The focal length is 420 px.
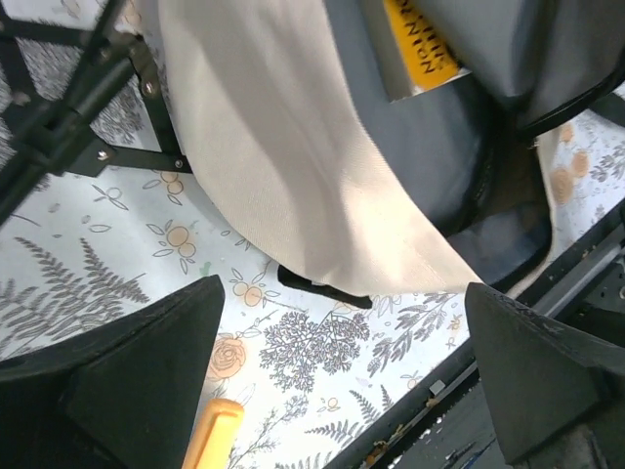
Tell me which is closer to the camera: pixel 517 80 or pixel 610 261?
pixel 517 80

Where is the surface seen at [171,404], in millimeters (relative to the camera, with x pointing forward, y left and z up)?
(110, 36, -44)

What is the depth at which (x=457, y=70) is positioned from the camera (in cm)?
29.7

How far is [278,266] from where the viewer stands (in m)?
0.286

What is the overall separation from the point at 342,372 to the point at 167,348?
223 millimetres

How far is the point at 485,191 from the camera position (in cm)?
34.5

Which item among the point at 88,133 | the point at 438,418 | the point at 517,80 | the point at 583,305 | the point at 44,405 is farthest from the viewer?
the point at 583,305

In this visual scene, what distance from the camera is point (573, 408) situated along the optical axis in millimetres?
73

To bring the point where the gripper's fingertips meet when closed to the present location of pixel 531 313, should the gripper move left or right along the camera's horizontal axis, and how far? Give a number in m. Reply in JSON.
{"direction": "right", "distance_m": 0.047}

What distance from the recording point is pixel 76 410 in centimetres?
7.3

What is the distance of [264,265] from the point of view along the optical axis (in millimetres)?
282

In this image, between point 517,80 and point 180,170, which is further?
point 517,80

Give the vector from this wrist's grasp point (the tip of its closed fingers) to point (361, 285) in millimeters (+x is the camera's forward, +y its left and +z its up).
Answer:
(67, -16, -6)

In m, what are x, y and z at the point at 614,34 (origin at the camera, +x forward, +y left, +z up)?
(0.265, -0.204, 0.135)

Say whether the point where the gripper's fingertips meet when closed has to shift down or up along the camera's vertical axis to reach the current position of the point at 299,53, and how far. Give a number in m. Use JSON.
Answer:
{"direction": "up", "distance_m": 0.093}

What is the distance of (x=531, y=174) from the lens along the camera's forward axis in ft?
1.060

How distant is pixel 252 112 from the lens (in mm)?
201

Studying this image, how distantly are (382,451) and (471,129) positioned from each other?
0.898 feet

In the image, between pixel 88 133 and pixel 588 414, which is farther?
pixel 88 133

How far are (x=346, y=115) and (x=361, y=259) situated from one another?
6.8 cm

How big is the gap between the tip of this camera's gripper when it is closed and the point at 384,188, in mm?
56

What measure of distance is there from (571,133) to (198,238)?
1.280ft

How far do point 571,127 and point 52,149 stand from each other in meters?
0.454

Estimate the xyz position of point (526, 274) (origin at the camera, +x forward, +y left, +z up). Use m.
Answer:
(0.287, -0.153, -0.028)

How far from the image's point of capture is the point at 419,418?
34.7 cm

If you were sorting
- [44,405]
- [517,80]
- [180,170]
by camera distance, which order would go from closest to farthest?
[44,405], [180,170], [517,80]

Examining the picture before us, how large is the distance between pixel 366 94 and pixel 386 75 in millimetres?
19
